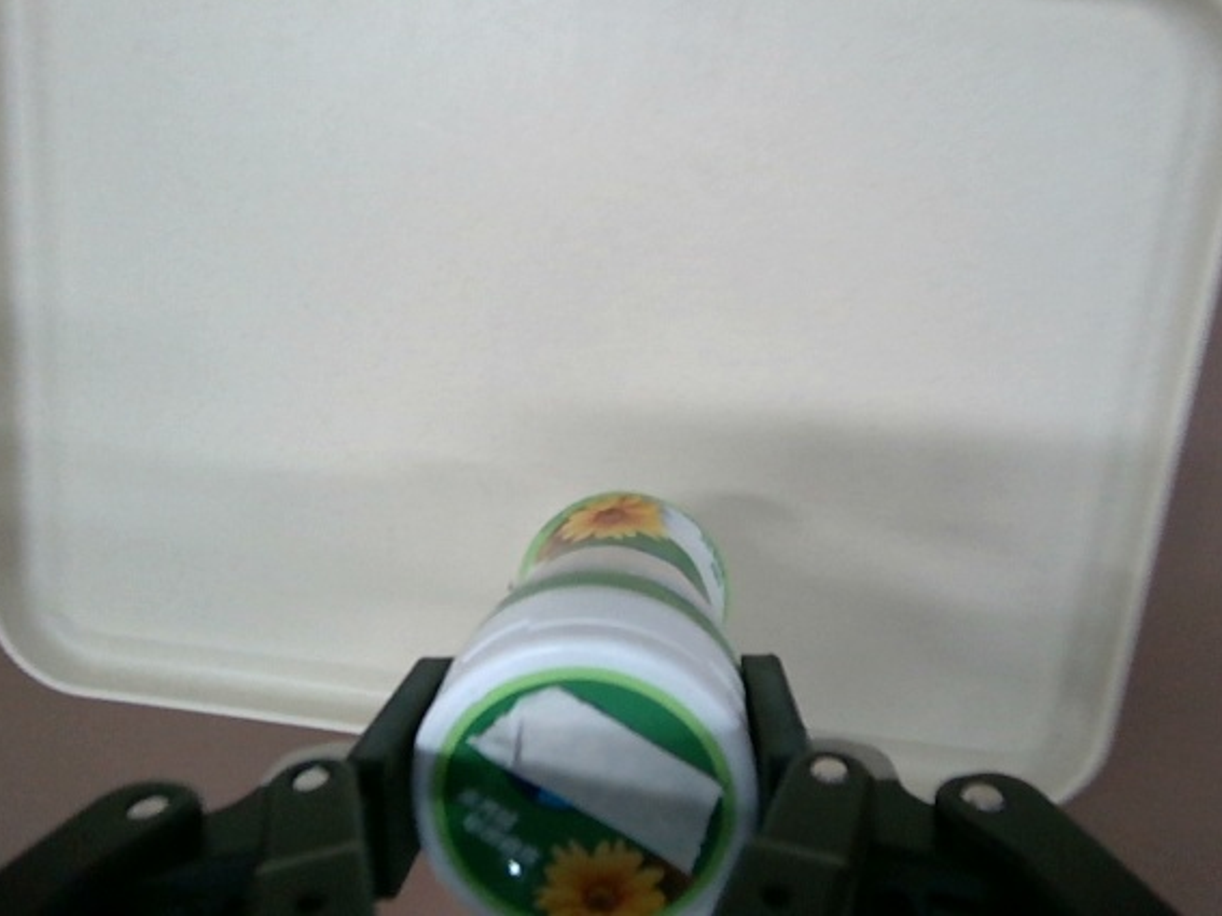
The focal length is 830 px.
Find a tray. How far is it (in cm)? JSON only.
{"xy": [600, 205], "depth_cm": 26.0}
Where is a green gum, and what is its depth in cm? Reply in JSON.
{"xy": [595, 731], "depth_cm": 12.3}
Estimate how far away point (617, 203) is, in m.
0.259
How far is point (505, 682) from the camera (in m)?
0.123
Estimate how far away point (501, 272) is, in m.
0.265
